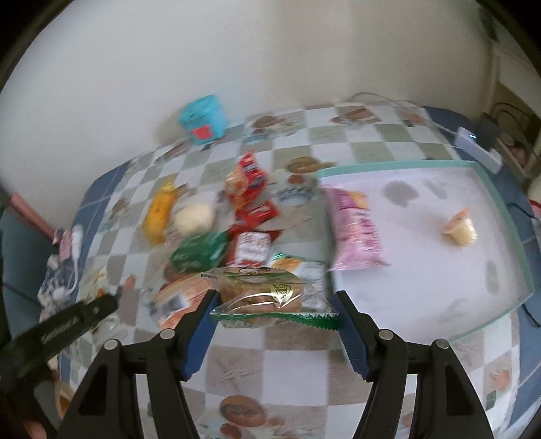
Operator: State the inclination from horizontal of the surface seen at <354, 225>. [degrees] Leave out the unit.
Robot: 11
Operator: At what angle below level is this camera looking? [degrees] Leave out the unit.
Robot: 53
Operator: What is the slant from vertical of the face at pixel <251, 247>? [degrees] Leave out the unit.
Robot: 72
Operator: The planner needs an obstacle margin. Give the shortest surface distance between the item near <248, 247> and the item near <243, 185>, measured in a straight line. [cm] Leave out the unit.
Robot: 4.2
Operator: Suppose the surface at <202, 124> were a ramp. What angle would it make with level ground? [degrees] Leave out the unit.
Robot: 80
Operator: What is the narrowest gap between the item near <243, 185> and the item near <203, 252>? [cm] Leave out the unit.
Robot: 5.1
